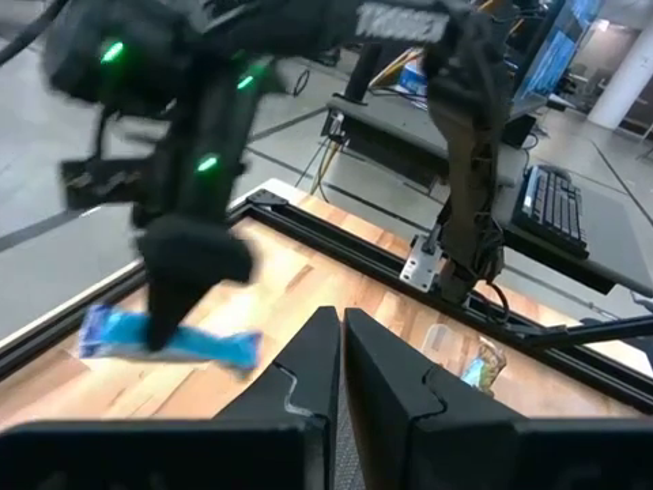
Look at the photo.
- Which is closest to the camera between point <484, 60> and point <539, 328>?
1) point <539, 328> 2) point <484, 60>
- 2) point <484, 60>
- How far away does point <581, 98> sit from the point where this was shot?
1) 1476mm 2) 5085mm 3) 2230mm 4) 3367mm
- 2) 5085mm
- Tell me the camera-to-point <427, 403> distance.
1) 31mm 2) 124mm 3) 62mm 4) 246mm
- 3) 62mm
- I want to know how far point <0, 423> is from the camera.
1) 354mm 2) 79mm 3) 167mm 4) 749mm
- 1) 354mm
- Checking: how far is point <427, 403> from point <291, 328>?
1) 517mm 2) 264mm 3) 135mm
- 1) 517mm
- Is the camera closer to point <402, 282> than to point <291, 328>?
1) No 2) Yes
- 1) No
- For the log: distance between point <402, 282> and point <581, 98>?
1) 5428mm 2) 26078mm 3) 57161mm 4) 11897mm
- 1) 5428mm
